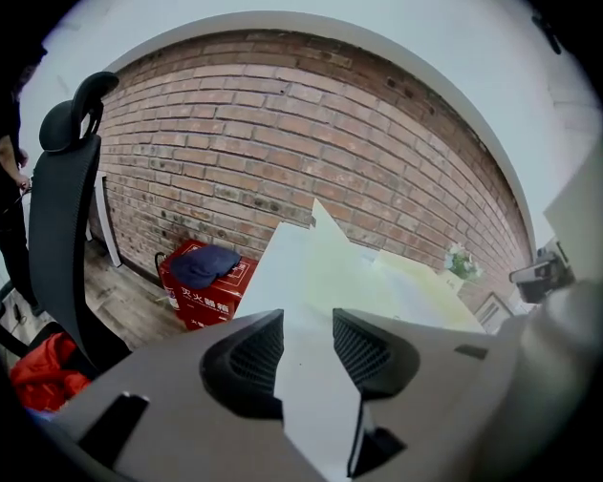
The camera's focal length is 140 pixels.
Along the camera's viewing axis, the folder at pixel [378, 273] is 16.1 inches out.
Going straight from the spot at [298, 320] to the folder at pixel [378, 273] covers 12.5 inches.
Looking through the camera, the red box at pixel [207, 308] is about 19.9 inches away.
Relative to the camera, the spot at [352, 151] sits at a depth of 17.0 inches.
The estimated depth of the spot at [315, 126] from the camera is 15.9 inches.
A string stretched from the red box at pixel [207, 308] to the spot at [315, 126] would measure 31.5 inches.
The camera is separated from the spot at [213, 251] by 22.0 inches.
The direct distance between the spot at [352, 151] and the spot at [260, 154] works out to 12.5 inches.
